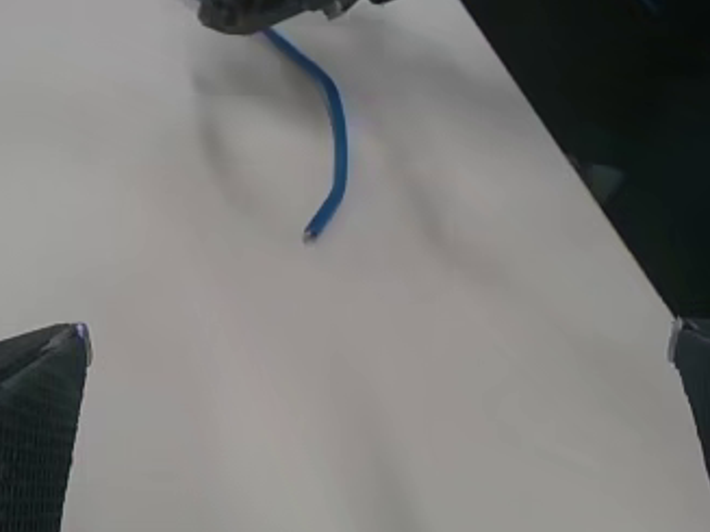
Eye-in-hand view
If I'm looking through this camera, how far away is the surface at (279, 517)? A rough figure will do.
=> 23 centimeters
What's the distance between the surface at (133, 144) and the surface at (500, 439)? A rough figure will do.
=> 22 centimeters
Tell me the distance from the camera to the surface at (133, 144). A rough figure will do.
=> 37 centimeters
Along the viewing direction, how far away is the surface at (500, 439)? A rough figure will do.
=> 24 centimeters
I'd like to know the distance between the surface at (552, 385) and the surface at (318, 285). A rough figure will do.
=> 9 centimeters
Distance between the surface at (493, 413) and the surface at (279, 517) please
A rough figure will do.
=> 7 centimeters
